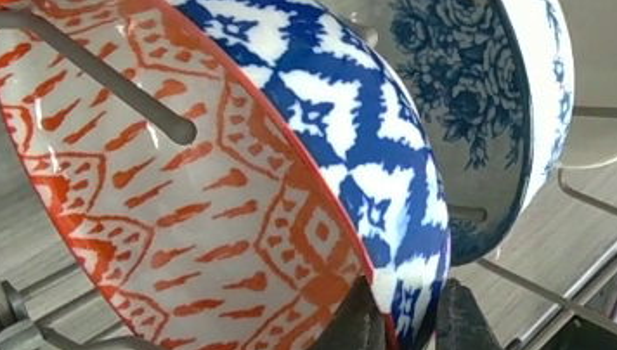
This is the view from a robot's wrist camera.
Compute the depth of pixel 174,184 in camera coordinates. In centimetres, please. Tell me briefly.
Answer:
I'd estimate 19.4 cm.
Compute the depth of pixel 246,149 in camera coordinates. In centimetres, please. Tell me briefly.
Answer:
I'd estimate 18.2 cm.
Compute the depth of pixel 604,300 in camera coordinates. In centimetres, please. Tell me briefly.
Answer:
I'd estimate 63.6 cm.
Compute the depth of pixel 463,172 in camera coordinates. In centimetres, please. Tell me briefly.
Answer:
I'd estimate 24.7 cm.
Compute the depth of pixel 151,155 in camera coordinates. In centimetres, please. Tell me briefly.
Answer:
I'd estimate 19.2 cm.
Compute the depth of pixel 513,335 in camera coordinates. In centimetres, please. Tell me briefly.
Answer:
I'd estimate 54.4 cm.
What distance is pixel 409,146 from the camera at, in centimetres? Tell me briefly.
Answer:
Somewhere near 13.0 cm.
